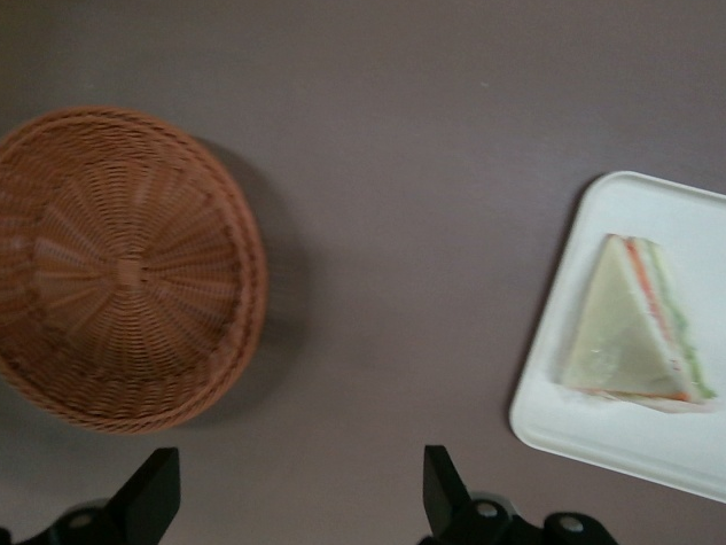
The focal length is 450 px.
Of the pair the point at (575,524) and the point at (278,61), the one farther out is the point at (278,61).
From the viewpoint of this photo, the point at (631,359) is 0.406 m away.
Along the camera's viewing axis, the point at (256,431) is 0.455 m out.
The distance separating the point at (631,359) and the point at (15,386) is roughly 0.575 m.
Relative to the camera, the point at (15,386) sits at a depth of 0.416 m.
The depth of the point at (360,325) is 0.431 m.
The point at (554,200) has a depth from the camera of 0.399 m.
